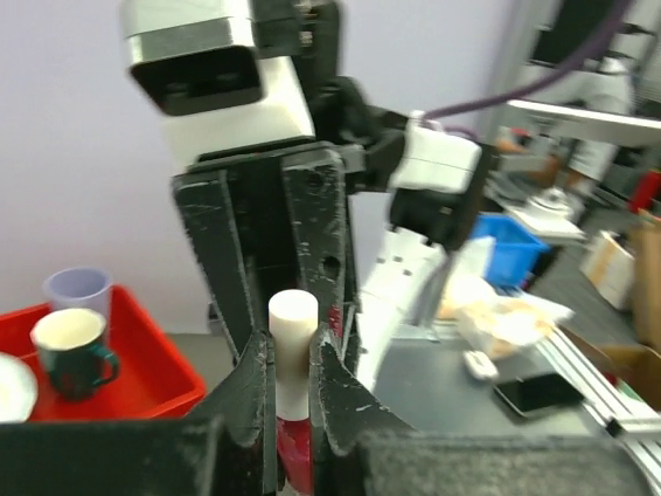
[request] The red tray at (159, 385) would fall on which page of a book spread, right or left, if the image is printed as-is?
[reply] Left
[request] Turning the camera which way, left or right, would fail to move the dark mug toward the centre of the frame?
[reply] Right
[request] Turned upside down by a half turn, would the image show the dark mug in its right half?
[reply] Yes
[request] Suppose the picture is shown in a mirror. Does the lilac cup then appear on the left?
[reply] No
